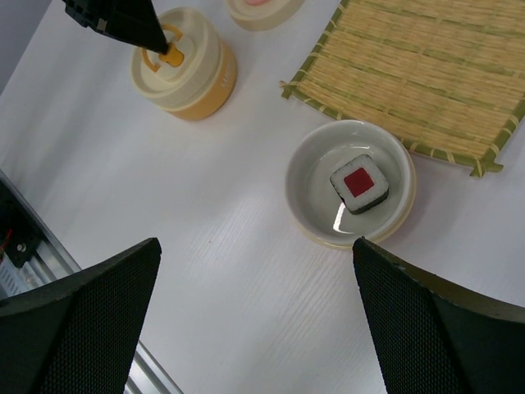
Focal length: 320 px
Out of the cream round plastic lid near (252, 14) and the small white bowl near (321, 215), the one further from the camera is the cream round plastic lid.
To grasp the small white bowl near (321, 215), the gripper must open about 4.3 inches.
